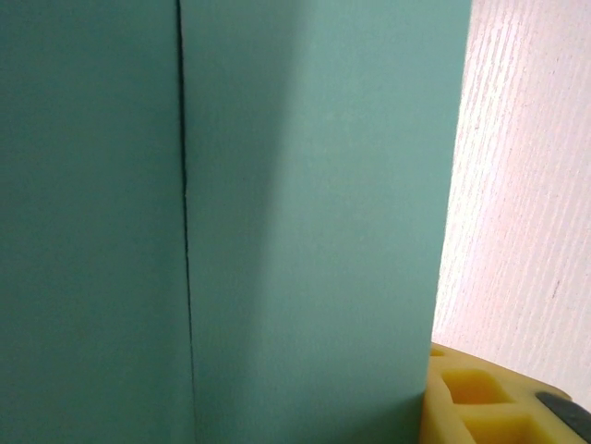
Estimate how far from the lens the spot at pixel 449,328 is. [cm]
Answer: ~17.0 centimeters
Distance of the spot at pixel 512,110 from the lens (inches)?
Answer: ~5.9 inches
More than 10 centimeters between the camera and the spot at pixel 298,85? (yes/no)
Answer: no
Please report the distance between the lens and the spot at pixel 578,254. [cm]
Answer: ~16.3 centimeters
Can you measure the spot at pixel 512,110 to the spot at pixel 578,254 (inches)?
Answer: ~2.9 inches
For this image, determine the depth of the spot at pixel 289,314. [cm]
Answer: ~5.7 centimeters
